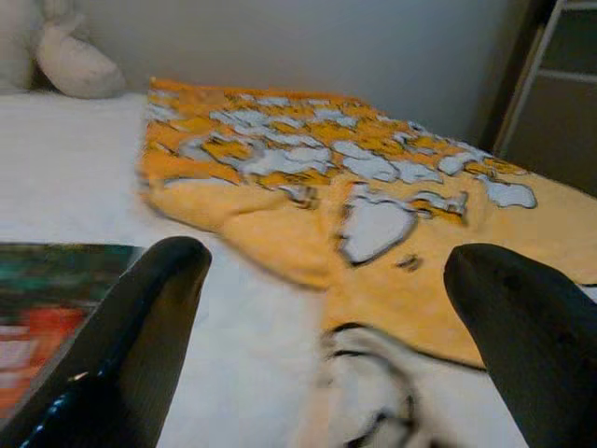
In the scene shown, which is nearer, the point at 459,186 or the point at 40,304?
the point at 40,304

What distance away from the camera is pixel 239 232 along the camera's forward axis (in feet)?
1.408

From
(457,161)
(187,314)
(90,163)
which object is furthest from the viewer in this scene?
(457,161)

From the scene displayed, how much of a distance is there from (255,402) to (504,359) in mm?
232

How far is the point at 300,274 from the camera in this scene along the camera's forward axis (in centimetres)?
38.1

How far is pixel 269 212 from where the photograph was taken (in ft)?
1.510

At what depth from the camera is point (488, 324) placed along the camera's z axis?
86 mm

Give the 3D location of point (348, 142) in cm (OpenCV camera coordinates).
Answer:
(11.7, -18.1, 86.8)

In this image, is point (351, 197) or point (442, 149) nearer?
point (351, 197)

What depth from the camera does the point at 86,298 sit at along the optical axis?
0.329 meters

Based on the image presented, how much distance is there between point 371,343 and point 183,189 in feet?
1.052

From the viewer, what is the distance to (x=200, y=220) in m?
0.455

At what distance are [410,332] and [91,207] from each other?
41.6cm

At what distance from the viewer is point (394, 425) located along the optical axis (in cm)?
26.1

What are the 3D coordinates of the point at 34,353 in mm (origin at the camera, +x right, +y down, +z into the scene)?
(-189, 95, 274)

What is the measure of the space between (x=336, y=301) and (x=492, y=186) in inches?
18.80

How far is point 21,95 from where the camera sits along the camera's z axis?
1001 mm

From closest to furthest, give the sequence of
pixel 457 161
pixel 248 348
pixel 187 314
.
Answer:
pixel 187 314 → pixel 248 348 → pixel 457 161

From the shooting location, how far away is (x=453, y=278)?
4.00 inches

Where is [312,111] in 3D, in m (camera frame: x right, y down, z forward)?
(0.048, -0.329, 1.134)

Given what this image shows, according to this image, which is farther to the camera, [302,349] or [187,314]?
[302,349]

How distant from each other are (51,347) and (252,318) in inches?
5.98

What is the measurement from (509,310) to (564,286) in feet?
0.035
